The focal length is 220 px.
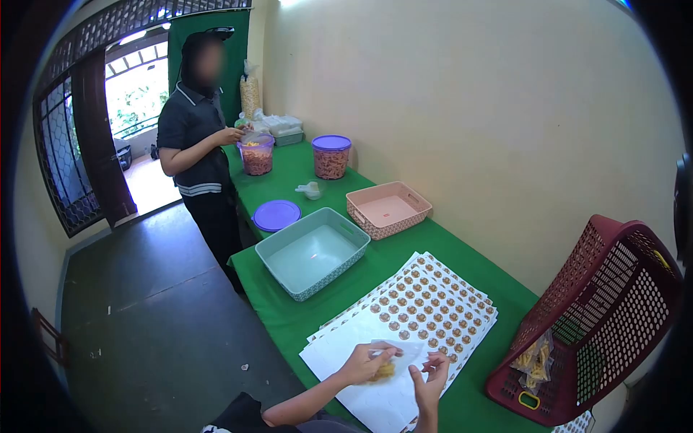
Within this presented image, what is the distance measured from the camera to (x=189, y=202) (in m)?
0.842

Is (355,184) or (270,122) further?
(270,122)

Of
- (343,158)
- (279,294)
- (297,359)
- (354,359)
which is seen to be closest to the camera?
(354,359)

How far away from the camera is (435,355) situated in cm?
31.8

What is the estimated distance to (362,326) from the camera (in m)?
0.539

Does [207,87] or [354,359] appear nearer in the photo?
[354,359]

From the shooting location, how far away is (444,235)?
85.7cm

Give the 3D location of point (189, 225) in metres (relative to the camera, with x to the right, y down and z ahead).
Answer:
(-1.564, 0.157, 1.712)

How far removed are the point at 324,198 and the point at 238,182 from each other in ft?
1.610

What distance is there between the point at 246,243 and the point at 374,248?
0.862 metres

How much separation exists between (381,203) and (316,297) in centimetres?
58.5

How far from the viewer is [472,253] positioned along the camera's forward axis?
786mm

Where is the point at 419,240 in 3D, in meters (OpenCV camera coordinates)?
(0.261, 0.121, 0.827)

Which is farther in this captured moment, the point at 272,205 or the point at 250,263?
the point at 272,205

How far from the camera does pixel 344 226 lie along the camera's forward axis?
77.5cm

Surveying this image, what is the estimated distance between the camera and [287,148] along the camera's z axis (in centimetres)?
146.7

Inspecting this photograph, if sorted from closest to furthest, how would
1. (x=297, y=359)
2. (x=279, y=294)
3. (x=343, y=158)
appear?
(x=297, y=359)
(x=279, y=294)
(x=343, y=158)

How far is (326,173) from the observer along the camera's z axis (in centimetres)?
114.3

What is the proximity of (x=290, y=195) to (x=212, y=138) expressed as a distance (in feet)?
1.467

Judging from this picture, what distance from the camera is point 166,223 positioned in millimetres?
1590

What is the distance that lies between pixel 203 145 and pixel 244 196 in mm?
326

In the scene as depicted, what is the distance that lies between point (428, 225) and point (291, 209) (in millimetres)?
578

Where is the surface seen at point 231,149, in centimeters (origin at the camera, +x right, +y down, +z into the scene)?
(-81.6, -40.6, 130.4)
